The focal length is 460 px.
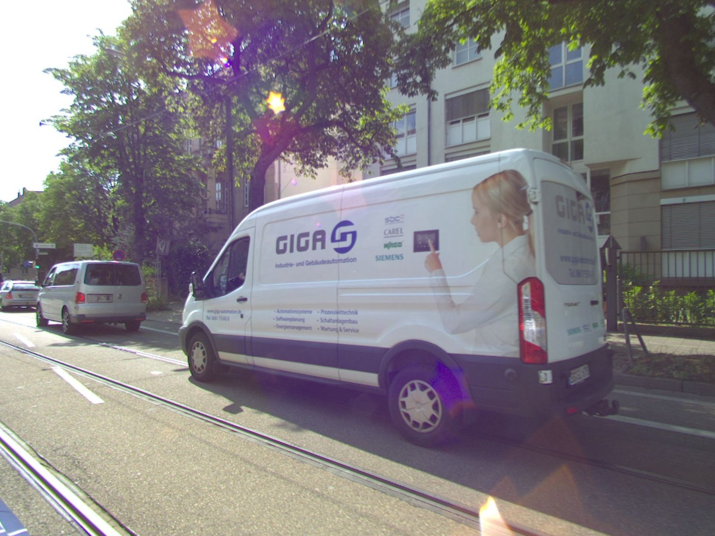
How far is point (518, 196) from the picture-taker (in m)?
3.50

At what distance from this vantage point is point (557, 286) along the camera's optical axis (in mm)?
3342

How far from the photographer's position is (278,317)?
5227 millimetres

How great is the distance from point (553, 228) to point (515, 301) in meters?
0.58

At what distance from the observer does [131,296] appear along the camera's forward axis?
475 inches

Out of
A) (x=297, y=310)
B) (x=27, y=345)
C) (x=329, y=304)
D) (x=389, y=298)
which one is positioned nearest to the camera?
(x=389, y=298)

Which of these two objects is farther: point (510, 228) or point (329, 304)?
point (329, 304)

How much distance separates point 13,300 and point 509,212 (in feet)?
78.4

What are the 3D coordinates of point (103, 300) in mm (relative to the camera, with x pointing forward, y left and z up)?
(11634, 6604, -824)

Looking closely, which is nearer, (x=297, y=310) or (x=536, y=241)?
(x=536, y=241)

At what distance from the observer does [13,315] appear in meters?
19.1

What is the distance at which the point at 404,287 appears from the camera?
13.5ft

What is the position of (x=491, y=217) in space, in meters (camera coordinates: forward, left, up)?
(3.65, -1.07, 0.39)

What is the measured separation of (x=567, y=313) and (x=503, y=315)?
1.46ft

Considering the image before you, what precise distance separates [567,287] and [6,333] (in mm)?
14330

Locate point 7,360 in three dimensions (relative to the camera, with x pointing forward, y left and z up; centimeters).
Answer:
(817, 643, -166)

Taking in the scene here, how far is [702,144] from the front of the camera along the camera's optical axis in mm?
15348

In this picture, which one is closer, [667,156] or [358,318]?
[358,318]

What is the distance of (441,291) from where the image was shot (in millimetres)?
3855

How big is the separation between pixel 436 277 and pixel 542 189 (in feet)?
3.54

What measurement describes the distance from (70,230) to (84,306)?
36909 mm

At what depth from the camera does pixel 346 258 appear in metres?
4.59

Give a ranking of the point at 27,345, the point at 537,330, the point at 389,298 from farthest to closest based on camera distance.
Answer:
the point at 27,345 > the point at 389,298 > the point at 537,330
